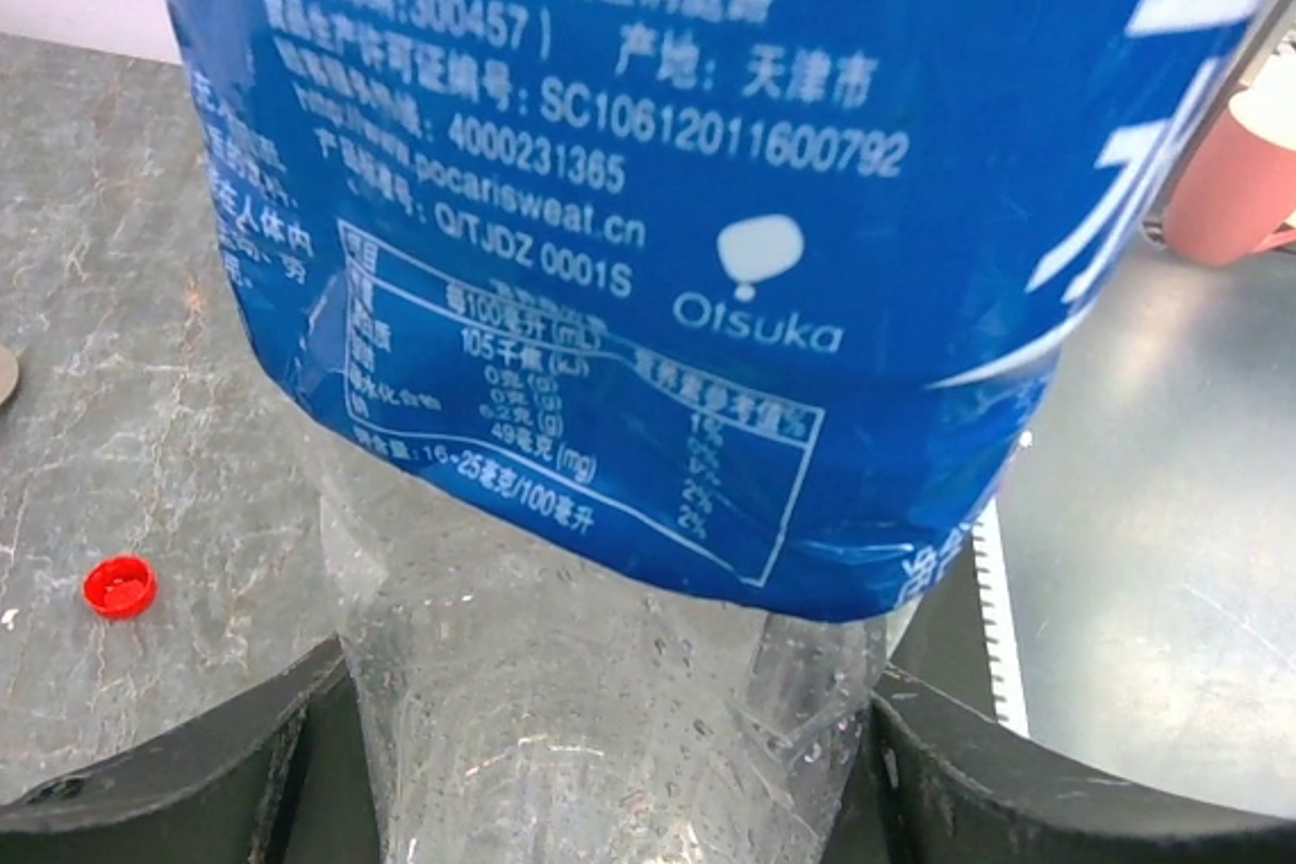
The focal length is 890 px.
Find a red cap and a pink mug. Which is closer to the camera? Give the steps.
Red cap: pixel (119, 590), depth ≈ 42.3 cm
Pink mug: pixel (1251, 173), depth ≈ 62.5 cm
Depths: 42.3 < 62.5
Closer: red cap
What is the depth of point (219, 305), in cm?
55.3
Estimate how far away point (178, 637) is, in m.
0.414
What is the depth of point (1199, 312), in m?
0.646
